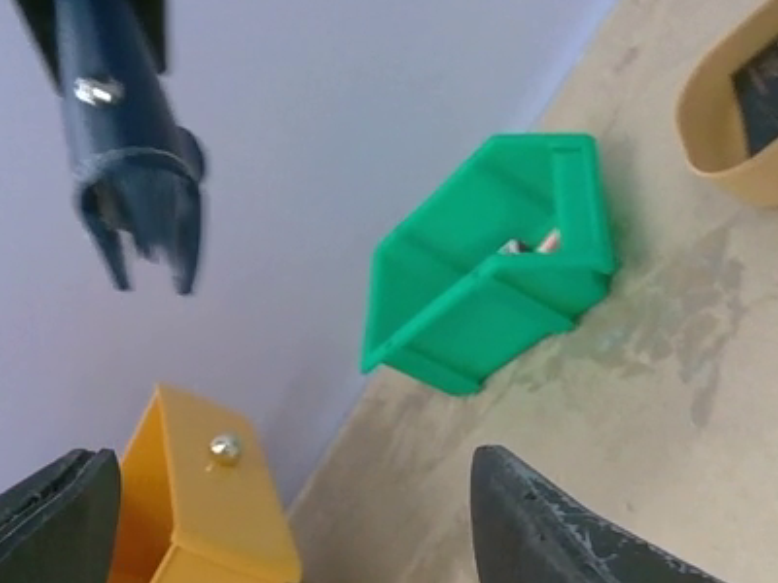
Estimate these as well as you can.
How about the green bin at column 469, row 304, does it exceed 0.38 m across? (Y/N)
N
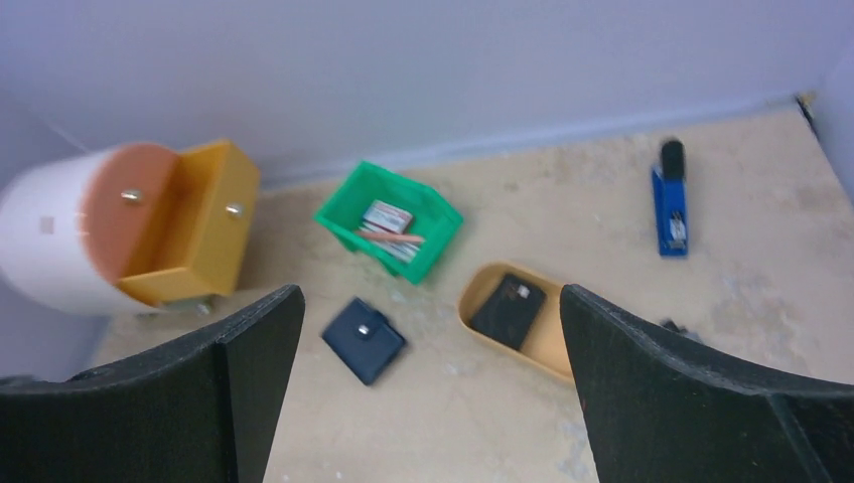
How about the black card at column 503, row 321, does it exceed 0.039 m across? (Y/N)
Y
